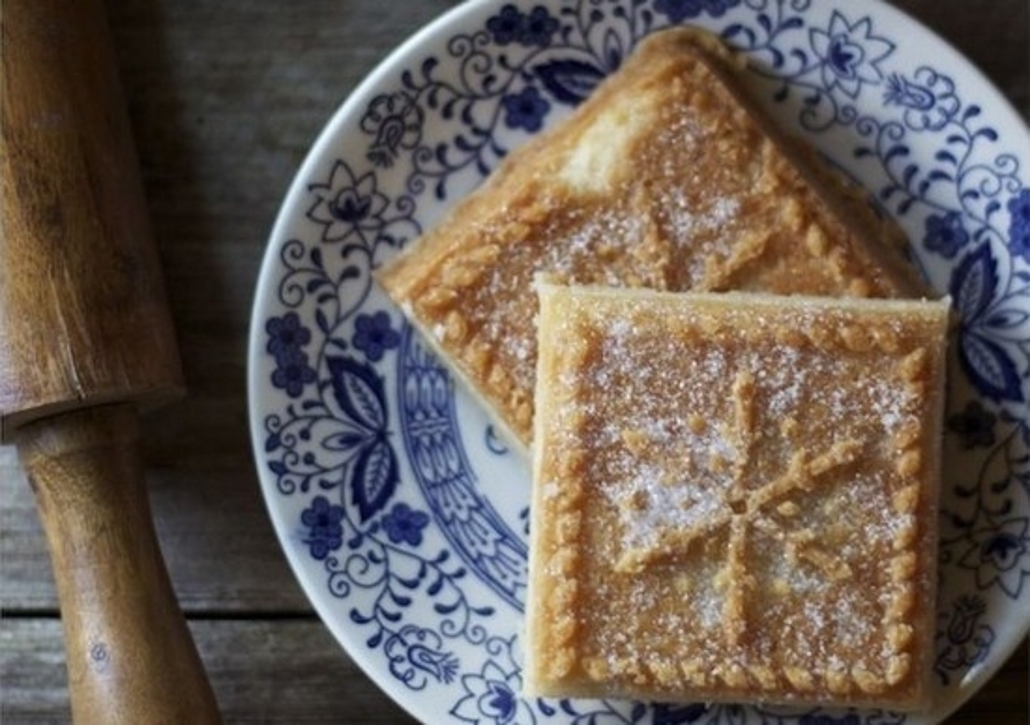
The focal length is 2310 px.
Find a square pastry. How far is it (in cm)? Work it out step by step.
Location: (639, 216)
Endpoints: (388, 291), (819, 163)
Span in the image = √((819 - 388)² + (291 - 163)²) = 450 px
Actual span ≈ 8.3 cm
Depth = focal length × actual span / span in the image = 2310 × 8.3 / 450 = 42.6 cm
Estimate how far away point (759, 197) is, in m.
0.427
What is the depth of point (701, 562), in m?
0.413
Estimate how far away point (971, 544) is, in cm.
43.6
